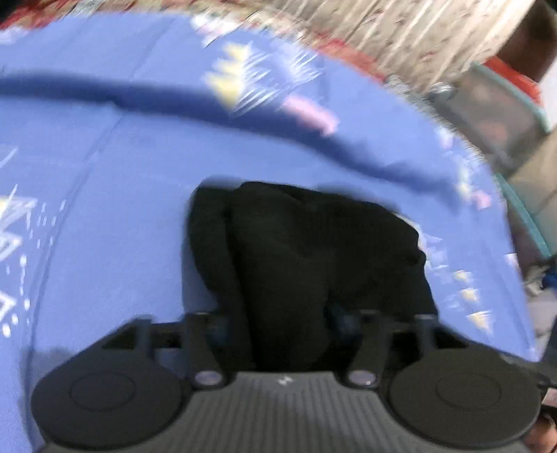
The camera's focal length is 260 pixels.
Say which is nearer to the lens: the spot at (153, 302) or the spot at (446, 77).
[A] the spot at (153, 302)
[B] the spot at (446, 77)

[A] the spot at (153, 302)

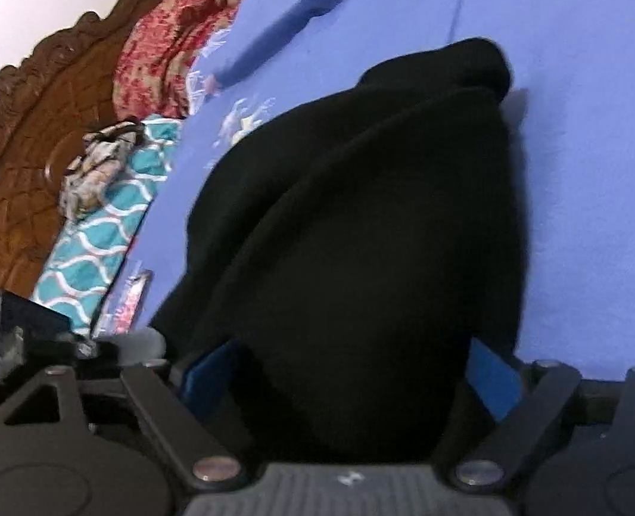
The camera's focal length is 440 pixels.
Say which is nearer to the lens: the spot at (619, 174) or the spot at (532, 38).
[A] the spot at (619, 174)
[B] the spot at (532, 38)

[A] the spot at (619, 174)

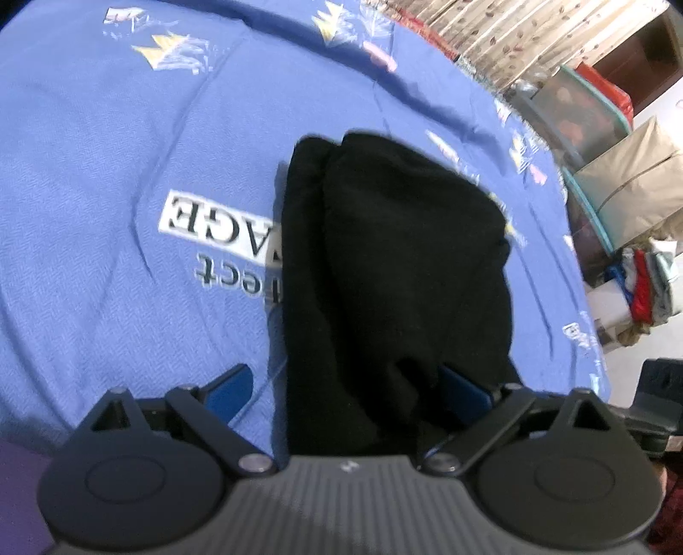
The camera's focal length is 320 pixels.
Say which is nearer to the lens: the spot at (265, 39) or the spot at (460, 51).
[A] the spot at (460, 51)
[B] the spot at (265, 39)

[B] the spot at (265, 39)

